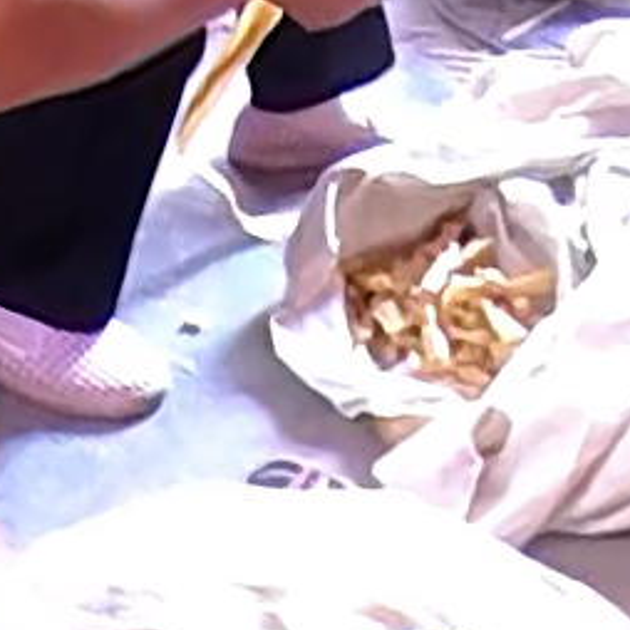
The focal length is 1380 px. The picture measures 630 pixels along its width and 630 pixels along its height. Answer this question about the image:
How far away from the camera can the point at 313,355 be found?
108.9cm

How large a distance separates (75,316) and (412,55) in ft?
1.983

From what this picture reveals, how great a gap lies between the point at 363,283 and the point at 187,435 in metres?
0.194

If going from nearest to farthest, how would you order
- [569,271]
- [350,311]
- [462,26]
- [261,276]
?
[569,271]
[350,311]
[261,276]
[462,26]

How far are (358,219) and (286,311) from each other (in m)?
0.107

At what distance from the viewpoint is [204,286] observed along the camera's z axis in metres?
1.298

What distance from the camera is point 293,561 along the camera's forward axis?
75.7 centimetres

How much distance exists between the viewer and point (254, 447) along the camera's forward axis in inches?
41.33

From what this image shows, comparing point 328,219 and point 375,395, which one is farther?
point 328,219

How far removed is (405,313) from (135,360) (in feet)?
0.737

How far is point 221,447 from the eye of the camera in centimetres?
106.1

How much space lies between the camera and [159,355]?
1.158 metres

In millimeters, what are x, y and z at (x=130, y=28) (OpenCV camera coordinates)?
(-103, -161, 782)

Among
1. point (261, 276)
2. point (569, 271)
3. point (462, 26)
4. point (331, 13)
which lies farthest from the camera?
point (462, 26)

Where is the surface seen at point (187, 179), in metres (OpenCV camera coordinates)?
(-0.121, -0.129, 1.323)

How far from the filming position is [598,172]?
112.4cm

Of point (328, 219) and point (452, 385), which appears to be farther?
point (328, 219)

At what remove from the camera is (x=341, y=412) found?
1.066 m

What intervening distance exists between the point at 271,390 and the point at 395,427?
11.9 cm

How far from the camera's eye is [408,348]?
1.098 metres

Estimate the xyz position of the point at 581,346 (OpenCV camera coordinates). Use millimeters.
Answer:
(197, 23, 1008)

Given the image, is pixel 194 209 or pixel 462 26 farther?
pixel 462 26

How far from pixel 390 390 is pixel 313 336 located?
8.7 cm
